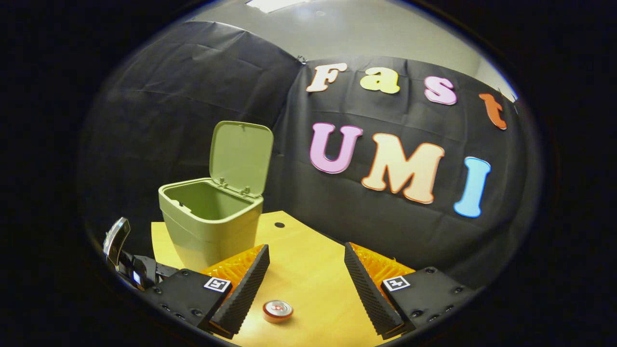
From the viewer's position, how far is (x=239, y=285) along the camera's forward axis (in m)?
0.07

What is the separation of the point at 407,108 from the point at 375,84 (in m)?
0.26

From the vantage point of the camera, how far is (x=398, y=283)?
62 mm

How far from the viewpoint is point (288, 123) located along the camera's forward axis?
3.201ft

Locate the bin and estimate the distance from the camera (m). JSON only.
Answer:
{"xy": [212, 221], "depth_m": 0.206}

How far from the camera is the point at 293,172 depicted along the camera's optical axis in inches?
37.85

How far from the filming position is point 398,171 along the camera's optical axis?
61.8 cm

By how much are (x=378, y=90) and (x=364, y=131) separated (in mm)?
308

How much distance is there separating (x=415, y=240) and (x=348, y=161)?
0.55 m

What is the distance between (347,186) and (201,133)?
888 mm

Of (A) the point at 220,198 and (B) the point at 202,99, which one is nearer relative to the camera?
(A) the point at 220,198

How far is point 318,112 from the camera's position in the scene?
849mm

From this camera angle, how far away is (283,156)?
1019mm

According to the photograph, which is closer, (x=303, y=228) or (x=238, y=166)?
(x=238, y=166)

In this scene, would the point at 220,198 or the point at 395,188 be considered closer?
the point at 220,198

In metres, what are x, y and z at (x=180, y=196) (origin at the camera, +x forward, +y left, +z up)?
(0.290, 0.303, -0.020)

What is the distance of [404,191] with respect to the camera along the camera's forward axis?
0.61 m

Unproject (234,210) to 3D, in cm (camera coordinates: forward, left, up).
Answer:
(37.3, 18.5, -6.1)
